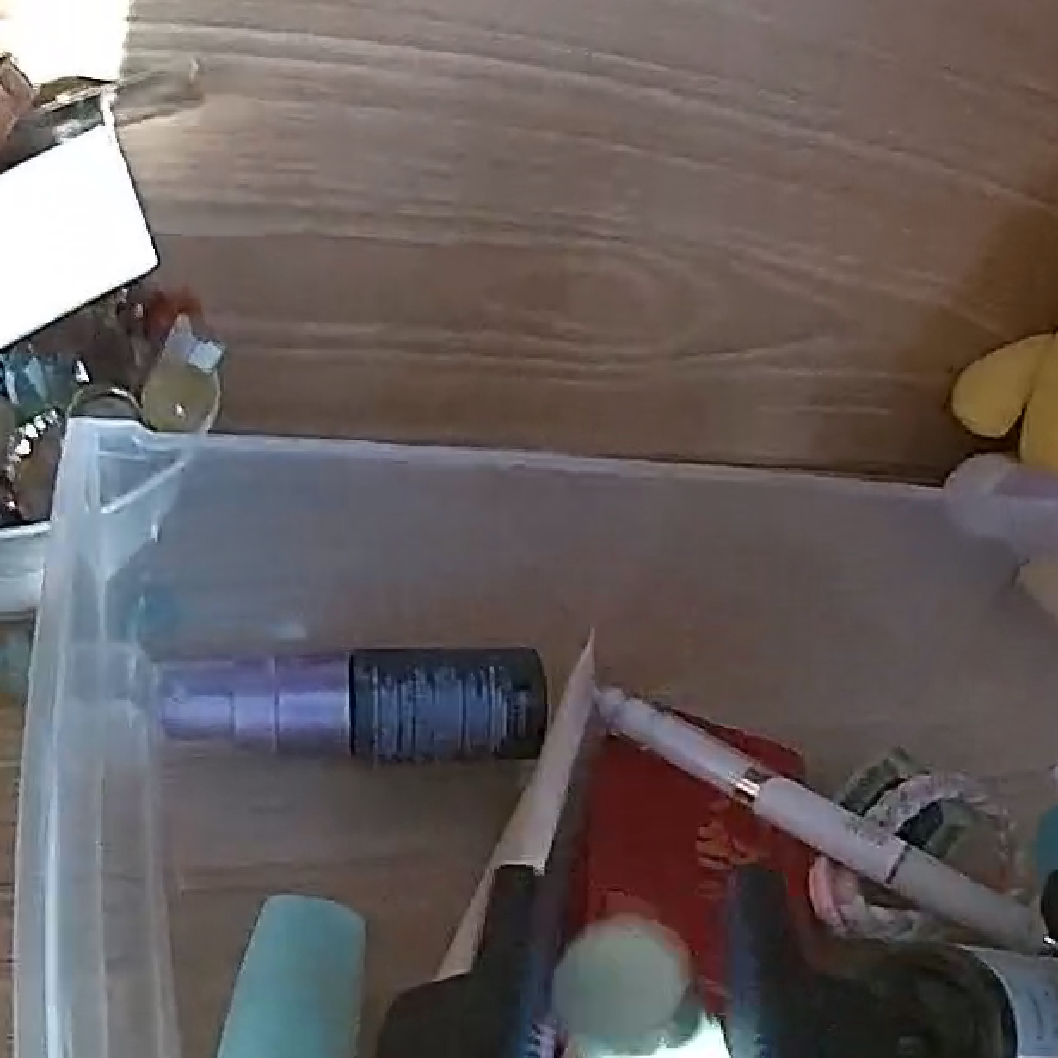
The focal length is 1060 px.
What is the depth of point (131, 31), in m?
0.215
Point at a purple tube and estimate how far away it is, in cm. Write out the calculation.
Location: (387, 704)
Edges: (155, 705), (547, 705)
Size in the image = 547 − 155 = 392 px
Real size ≈ 8.8 cm
Distance = focal length × real size ÷ size in the image = 1060 × 8.8 ÷ 392 = 23.8 cm
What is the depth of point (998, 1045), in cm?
17.2
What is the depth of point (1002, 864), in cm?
26.7
